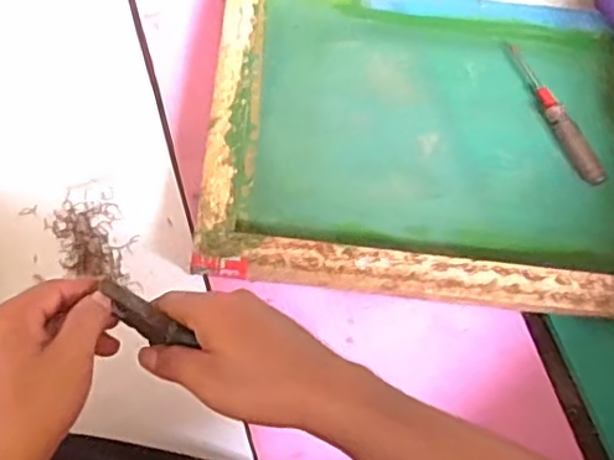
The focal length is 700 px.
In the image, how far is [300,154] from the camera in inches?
26.62

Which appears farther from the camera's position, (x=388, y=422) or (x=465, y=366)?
(x=465, y=366)

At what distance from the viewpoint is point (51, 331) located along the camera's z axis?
43.3cm

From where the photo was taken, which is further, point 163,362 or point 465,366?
point 465,366

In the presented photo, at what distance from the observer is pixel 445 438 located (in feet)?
1.323

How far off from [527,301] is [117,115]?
0.417 metres

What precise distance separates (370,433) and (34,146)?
43.2 centimetres

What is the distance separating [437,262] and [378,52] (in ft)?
0.740

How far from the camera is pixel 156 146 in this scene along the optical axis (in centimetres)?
66.6

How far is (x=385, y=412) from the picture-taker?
418mm

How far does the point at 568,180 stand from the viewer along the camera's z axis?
694 millimetres

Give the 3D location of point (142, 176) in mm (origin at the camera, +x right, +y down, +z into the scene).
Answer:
(-161, -52, 657)

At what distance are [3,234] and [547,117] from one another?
54.0 centimetres

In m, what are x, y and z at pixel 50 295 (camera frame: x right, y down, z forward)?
(-0.165, 0.042, 0.435)

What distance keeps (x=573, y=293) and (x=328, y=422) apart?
1.015 feet

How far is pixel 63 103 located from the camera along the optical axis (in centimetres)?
67.5

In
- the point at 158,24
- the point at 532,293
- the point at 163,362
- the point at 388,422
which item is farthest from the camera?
the point at 158,24

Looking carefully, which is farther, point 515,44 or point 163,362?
point 515,44

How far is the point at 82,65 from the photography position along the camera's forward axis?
0.688 m

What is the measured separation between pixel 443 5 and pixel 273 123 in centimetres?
23.1

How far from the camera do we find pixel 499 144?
0.705 metres

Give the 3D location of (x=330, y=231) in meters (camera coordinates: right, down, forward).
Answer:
(0.020, -0.001, 0.668)

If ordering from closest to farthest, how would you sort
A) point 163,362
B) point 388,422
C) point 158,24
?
point 388,422 → point 163,362 → point 158,24
